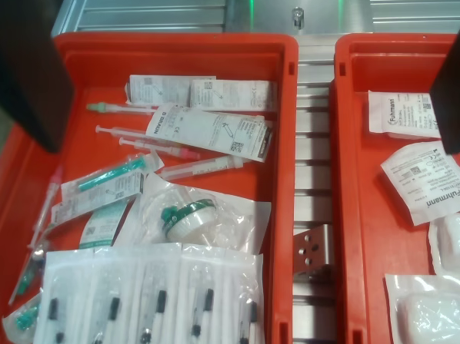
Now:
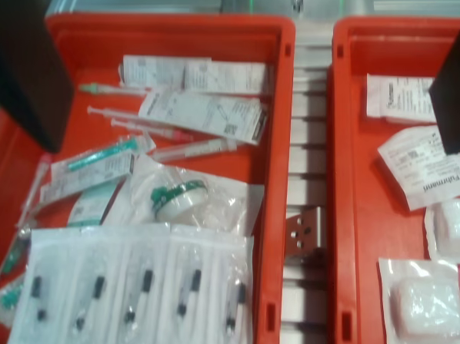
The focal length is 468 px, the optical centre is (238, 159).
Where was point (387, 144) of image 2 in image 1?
[390, 160]
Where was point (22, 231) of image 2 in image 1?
[35, 252]
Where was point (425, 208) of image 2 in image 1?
[428, 223]
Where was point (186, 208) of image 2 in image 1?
[196, 227]
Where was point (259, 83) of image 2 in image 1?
[263, 100]
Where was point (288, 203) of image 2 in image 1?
[295, 220]
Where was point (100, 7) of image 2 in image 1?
[104, 25]
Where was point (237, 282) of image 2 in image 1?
[248, 301]
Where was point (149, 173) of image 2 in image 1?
[159, 192]
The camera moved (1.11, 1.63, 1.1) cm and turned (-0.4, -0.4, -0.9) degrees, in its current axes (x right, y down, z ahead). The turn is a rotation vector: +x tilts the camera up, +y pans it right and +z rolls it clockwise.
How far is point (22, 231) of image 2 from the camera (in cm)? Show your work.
Same point in image 1: (35, 252)
Lens distortion: small
Corrected for the turn = (35, 252) rotated by (0.4, 0.4, 0.9) degrees = (38, 245)
Parallax in x = 38 − 22 = 16 px
Pixels from centre = 38 − 238 = -200 px
Depth = (focal length × move right − pixels from centre × move ahead) ÷ parallax = (468 × 1.11 − (-200) × 1.1) ÷ 16 = (519.48 − (-220)) ÷ 16 = 739.48 ÷ 16 = 46.2 cm
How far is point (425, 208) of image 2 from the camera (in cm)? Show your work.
Same point in image 1: (428, 223)
Lens distortion: small
Corrected for the turn = (428, 223) rotated by (0.4, 0.4, 0.9) degrees = (431, 223)
Parallax in y = 223 − 208 = 15 px
Pixels from centre = 223 − 159 = 64 px
Depth = (focal length × move down − pixels from centre × move ahead) ÷ parallax = (468 × 1.63 − 64 × 1.1) ÷ 15 = (762.84 − 70.4) ÷ 15 = 692.44 ÷ 15 = 46.2 cm
